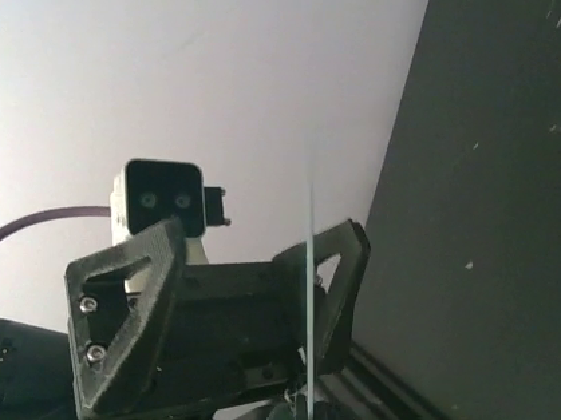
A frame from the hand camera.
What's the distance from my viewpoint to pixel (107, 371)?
about 184 millimeters

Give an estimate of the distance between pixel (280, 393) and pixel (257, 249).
about 458 millimeters

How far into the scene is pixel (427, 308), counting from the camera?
about 466 millimeters

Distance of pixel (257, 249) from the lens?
about 705 millimeters

